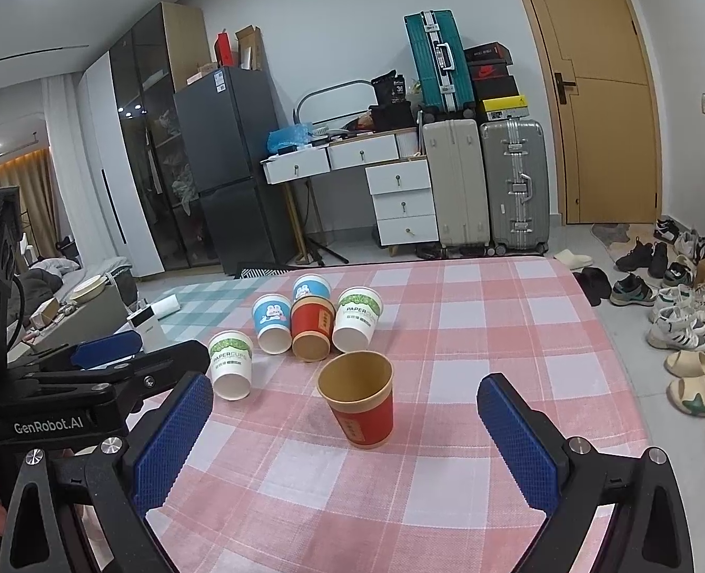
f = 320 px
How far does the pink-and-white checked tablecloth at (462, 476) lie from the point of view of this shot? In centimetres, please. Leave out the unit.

25.5

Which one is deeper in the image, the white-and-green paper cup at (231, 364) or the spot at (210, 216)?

spot at (210, 216)

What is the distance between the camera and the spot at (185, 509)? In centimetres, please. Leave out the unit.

25.5

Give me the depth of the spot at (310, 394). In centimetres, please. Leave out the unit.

41.1

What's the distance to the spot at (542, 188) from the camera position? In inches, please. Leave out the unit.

58.4

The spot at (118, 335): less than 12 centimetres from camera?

Nope

